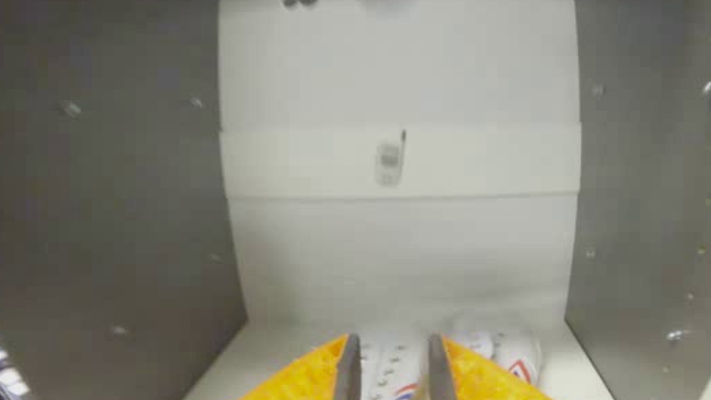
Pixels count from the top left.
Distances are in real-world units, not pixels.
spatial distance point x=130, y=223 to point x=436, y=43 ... 30.4cm
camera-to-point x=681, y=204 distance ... 19.8cm
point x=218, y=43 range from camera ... 40.3cm
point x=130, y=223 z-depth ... 28.4cm
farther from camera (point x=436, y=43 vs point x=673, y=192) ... Point x=436, y=43
